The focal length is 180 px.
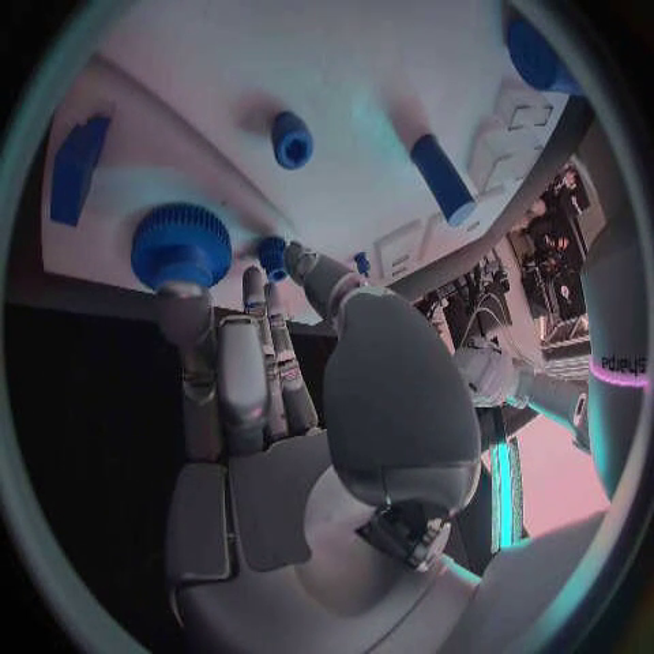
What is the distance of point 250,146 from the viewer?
0.056m

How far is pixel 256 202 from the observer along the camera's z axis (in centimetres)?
9.3

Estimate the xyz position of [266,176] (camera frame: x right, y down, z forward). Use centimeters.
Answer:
(-2.6, -5.7, 7.4)

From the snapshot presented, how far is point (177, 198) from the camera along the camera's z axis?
66mm

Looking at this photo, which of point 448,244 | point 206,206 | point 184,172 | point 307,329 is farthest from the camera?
point 307,329

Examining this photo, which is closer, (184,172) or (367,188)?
(184,172)

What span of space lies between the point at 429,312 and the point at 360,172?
4.959ft

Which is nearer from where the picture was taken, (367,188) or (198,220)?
(198,220)

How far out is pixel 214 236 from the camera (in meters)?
0.086

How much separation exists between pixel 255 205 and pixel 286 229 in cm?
3.1

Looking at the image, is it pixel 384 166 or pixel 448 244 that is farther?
pixel 448 244

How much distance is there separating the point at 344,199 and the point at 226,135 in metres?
0.078

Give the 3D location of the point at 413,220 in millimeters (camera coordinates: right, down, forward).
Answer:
(92, -86, 161)

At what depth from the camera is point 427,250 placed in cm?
23.0

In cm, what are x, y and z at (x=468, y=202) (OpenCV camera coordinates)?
(6.9, -4.7, 6.3)

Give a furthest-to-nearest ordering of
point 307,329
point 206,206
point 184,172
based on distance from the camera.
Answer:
point 307,329
point 206,206
point 184,172

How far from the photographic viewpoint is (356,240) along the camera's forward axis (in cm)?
16.7

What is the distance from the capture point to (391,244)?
0.181 m

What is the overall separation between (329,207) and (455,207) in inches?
3.00

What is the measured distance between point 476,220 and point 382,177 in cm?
19.7

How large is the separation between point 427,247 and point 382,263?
0.070 metres

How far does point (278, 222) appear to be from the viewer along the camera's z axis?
114 mm

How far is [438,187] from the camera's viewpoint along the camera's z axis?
72mm
